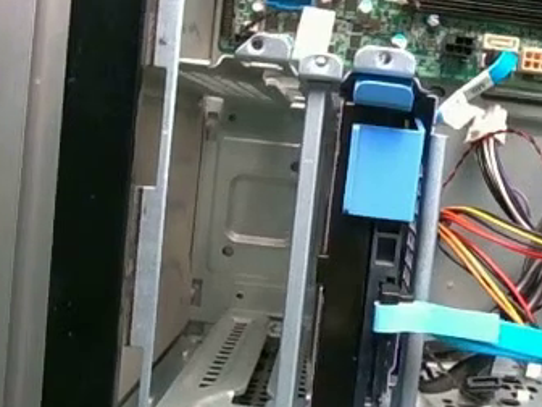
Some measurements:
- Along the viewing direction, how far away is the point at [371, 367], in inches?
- Approx. 7.5 in
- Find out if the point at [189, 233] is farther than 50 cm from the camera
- No
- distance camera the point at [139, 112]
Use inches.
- Approx. 6.7 in
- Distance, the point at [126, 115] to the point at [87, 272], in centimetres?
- Approx. 4.2 cm
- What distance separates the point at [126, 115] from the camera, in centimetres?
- Approx. 17.0 cm
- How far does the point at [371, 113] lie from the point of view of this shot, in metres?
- Approx. 0.182 m
